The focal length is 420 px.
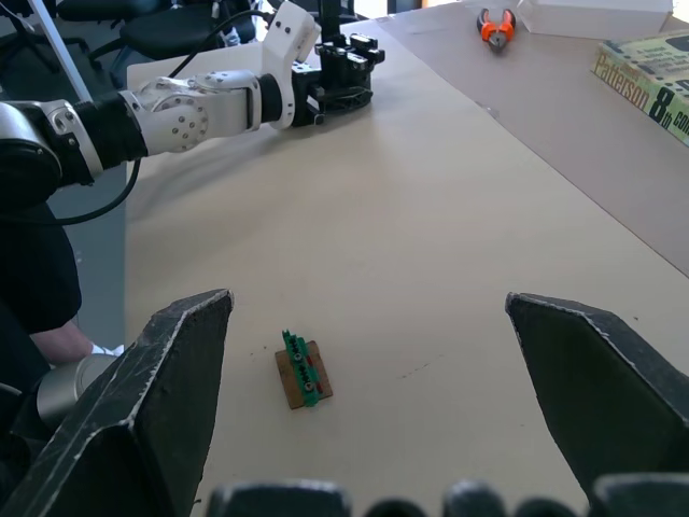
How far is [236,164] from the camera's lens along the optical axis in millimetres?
426

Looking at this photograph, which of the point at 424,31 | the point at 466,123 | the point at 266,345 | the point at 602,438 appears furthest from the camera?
the point at 424,31

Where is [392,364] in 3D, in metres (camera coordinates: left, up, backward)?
(-0.030, -0.066, -0.263)

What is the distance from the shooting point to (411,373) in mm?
257

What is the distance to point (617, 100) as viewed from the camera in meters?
0.462

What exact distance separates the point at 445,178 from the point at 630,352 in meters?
0.337

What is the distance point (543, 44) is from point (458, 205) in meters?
0.371

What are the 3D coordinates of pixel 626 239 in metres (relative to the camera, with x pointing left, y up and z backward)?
(-0.216, 0.014, -0.320)

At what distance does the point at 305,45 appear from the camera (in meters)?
0.410

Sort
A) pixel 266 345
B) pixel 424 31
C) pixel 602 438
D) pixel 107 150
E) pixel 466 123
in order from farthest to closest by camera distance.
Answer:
pixel 424 31
pixel 466 123
pixel 107 150
pixel 266 345
pixel 602 438

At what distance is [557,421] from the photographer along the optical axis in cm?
8.4

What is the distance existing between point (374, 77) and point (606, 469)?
1.770 feet

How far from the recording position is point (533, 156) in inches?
15.84

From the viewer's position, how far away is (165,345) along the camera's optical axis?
67mm

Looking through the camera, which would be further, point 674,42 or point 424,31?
point 424,31

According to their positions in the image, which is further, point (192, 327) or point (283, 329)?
point (283, 329)

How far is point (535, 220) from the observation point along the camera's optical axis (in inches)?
13.45

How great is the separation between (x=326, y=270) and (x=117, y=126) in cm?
21.0

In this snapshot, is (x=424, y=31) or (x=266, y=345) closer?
(x=266, y=345)

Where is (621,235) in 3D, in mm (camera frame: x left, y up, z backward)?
(-214, 17, -323)

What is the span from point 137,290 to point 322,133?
24.8 cm

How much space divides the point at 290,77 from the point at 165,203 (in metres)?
0.173

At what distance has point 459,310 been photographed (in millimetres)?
286
